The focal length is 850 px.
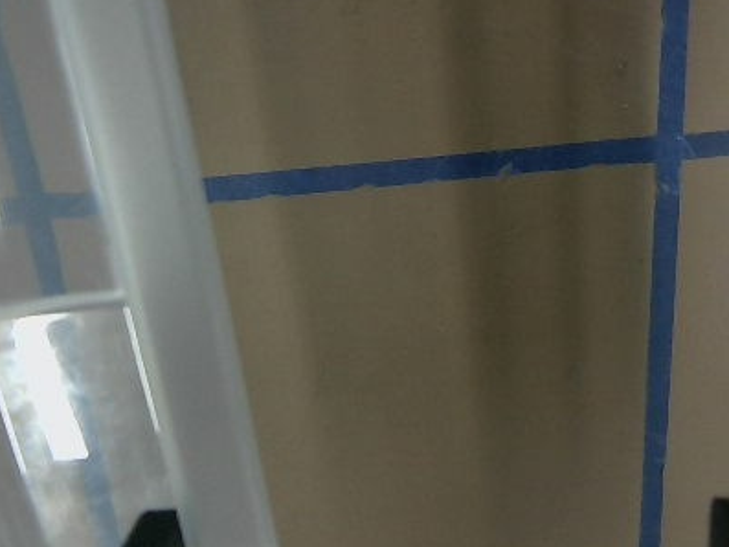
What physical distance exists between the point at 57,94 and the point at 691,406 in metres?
0.280

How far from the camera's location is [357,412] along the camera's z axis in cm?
35.7

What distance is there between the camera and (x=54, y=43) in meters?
0.290

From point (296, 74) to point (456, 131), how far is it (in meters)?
0.061

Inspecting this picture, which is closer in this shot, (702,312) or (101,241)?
(101,241)

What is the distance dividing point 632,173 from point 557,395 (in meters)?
0.099

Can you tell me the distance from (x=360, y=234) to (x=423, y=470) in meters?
0.112

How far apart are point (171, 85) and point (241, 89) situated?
0.079 ft

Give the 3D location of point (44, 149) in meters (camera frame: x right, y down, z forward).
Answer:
(-0.114, -0.044, 0.305)

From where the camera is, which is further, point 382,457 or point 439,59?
point 382,457

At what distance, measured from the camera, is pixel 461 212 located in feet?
1.057

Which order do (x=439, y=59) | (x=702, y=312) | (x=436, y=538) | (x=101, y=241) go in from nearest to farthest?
(x=439, y=59) < (x=101, y=241) < (x=702, y=312) < (x=436, y=538)

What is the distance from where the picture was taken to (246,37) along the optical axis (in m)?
0.292

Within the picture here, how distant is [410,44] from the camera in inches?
11.63

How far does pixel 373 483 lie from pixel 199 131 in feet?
0.550

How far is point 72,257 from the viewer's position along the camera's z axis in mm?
323

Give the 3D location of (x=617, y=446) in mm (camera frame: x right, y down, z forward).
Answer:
(108, 74, 370)

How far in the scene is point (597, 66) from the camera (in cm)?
30.2

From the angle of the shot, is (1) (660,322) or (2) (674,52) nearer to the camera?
(2) (674,52)

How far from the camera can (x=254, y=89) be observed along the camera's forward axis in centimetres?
30.0

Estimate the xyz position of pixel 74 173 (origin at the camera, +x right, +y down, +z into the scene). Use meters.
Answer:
(-0.105, -0.036, 0.309)

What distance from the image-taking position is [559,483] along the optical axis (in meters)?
0.376

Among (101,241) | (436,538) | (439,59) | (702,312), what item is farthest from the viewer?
(436,538)
